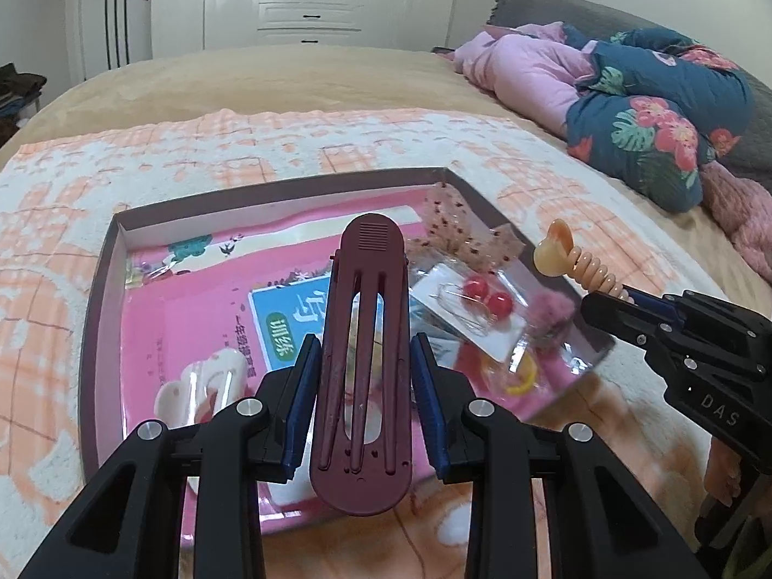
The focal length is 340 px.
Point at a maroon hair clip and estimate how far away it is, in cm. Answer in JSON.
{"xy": [359, 478], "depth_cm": 8.5}
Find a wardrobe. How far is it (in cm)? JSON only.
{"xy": [302, 1], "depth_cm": 185.8}
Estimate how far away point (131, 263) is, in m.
0.216
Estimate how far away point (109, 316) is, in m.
0.164
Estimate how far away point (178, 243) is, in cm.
23.9
